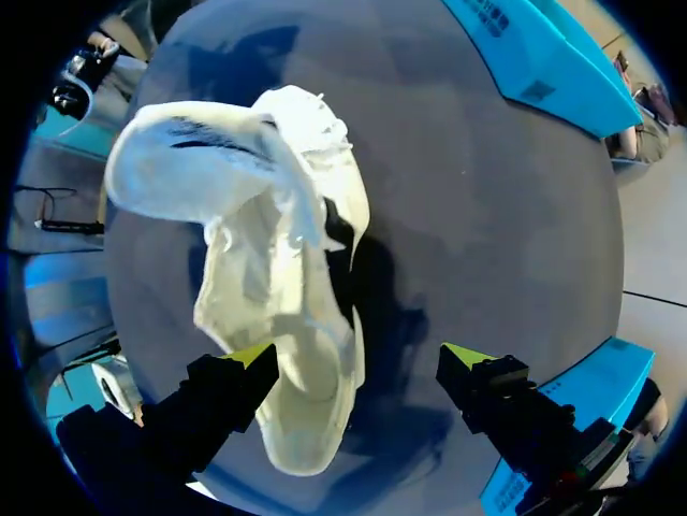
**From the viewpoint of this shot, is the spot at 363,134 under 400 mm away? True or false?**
true

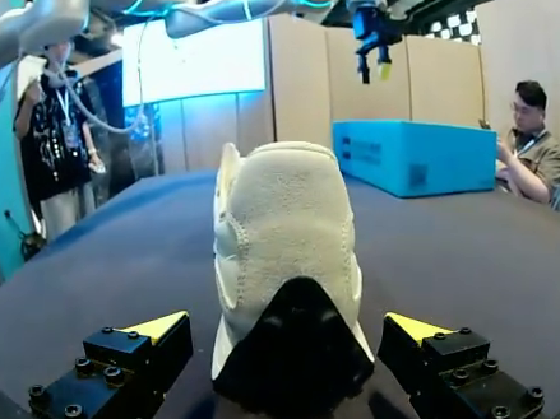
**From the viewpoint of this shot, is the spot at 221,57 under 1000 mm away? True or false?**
false

